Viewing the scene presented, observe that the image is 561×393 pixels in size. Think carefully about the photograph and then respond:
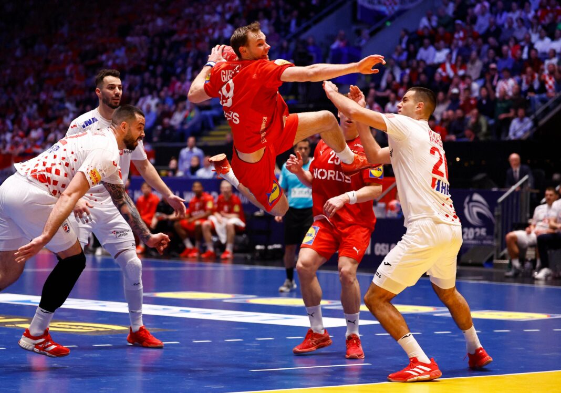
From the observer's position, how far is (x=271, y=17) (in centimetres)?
3011

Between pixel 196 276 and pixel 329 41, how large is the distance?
48.9ft

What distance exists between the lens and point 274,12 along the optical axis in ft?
98.1

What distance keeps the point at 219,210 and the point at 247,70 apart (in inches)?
510

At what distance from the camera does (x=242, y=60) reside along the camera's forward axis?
23.2 feet

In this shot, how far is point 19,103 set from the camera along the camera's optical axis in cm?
3594

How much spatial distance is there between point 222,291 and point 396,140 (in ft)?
22.0

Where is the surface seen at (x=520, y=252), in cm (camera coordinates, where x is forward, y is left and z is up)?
(1586, -435, -102)

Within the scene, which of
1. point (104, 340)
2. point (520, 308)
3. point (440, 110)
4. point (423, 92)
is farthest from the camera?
point (440, 110)

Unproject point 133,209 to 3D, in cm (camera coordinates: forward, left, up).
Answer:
(739, 124, -11)

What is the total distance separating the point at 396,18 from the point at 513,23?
587 centimetres

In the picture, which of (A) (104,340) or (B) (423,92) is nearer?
(B) (423,92)

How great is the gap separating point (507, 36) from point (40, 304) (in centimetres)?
1727

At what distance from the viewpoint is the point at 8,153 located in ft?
95.3

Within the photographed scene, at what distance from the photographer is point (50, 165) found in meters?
6.88

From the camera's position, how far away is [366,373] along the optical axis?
674 cm

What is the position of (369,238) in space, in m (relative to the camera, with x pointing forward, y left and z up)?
(8.14, -0.82, -0.39)

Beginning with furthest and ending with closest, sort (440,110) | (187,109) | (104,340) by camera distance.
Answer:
(187,109), (440,110), (104,340)

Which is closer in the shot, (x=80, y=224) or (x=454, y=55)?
(x=80, y=224)

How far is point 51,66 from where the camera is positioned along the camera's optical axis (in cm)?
3650

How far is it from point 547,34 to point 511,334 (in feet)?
45.1

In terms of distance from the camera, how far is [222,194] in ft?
64.2
